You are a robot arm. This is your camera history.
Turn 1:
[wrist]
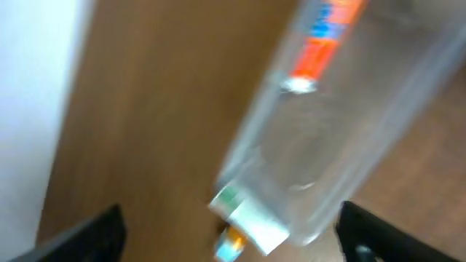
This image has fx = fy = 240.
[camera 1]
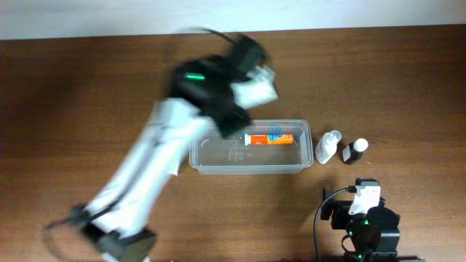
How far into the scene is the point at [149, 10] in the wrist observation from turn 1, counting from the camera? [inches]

approx. 15.3 inches

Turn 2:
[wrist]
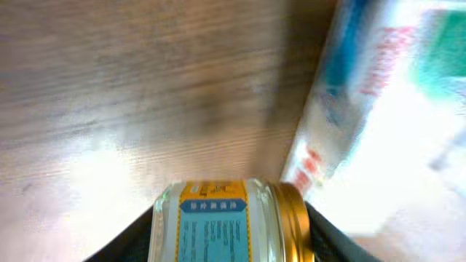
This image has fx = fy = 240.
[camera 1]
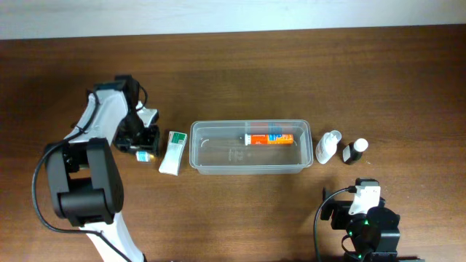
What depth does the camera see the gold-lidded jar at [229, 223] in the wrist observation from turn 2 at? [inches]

approx. 2.6 inches

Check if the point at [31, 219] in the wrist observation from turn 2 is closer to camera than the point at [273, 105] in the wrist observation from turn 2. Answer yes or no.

no

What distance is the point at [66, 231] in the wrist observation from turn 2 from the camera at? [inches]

approx. 5.7 inches

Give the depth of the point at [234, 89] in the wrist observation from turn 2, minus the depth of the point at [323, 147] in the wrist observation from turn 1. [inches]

-9.5 inches

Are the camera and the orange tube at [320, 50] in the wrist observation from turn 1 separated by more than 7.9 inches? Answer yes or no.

yes

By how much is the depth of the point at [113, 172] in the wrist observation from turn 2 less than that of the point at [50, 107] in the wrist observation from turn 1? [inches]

13.1 inches

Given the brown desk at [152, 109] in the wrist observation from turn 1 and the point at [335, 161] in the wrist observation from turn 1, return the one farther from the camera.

the brown desk at [152, 109] in the wrist observation from turn 1

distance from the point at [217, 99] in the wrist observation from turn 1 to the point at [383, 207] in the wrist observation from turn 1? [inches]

approx. 11.4 inches

